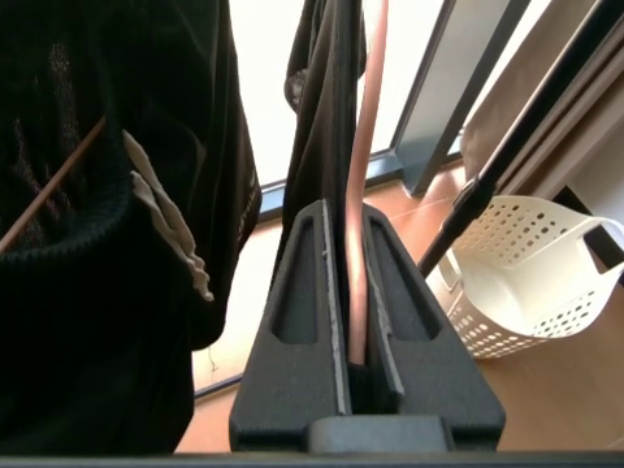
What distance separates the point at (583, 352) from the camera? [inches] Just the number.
48.6
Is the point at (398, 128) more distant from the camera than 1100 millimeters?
Yes
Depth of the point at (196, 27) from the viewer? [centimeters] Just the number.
24.5
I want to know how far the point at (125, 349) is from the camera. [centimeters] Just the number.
24.1
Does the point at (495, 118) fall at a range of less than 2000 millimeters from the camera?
Yes
